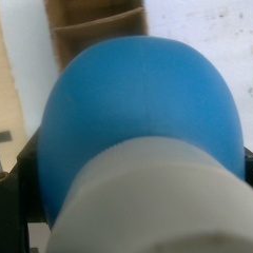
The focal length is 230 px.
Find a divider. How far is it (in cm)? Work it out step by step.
Position in the image: (95, 26)
Edge pixels: (51, 35), (145, 17)
Size in pixels = sqrt((145 - 51)^2 + (35 - 17)^2) = 96 px
True size: about 9.9 cm
Distance = focal length * true size / size in pixels = 230 * 9.9 / 96 = 23.7 cm
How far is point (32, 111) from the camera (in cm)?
43.8
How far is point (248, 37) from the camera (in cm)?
38.1
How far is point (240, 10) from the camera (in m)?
0.372
